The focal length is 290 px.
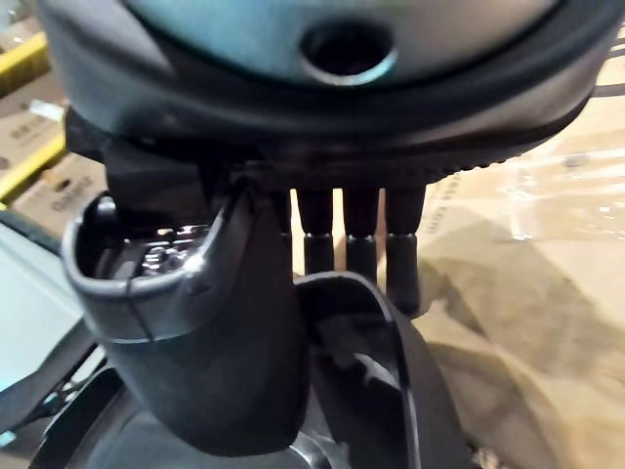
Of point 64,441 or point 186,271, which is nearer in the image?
point 186,271

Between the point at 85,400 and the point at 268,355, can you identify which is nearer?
the point at 268,355

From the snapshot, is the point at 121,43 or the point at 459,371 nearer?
the point at 121,43

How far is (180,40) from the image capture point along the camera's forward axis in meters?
0.044

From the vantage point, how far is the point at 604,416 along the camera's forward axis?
79 millimetres

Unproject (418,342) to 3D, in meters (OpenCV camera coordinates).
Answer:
(0.025, 0.026, 0.075)

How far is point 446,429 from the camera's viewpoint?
64mm

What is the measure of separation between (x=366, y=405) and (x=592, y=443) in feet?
0.201

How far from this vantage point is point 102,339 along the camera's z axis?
0.052 m

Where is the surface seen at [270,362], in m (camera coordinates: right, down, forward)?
(-0.010, 0.026, 0.063)

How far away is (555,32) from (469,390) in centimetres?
9.9

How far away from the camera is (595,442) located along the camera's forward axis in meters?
0.077

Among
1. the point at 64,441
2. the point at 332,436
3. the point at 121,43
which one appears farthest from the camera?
the point at 64,441

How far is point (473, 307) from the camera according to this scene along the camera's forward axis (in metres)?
0.116

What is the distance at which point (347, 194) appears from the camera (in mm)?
113

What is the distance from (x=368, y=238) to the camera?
11.8 centimetres

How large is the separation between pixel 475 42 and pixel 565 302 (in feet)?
0.322

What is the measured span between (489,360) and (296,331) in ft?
0.239

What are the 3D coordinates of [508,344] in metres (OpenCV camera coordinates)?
(0.065, 0.036, 0.102)

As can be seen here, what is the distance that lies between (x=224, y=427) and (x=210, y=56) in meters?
0.070

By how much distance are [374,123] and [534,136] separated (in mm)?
39

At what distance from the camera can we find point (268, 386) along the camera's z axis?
6.5cm

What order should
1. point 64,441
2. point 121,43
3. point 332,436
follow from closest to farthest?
point 121,43
point 332,436
point 64,441
